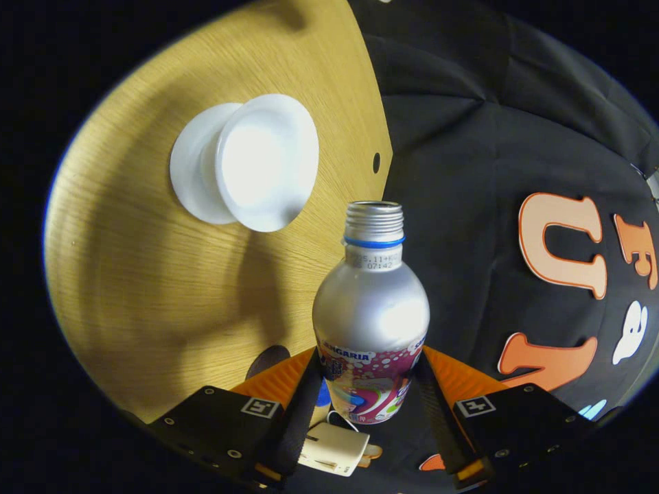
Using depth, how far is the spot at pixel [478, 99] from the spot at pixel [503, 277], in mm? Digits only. 500
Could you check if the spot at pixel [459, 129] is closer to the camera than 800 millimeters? Yes.
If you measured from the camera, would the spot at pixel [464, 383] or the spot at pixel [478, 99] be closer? spot at pixel [464, 383]
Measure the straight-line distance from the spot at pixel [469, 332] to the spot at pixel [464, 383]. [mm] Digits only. 329
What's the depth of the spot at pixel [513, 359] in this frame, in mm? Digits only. 245
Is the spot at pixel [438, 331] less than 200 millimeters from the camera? No.
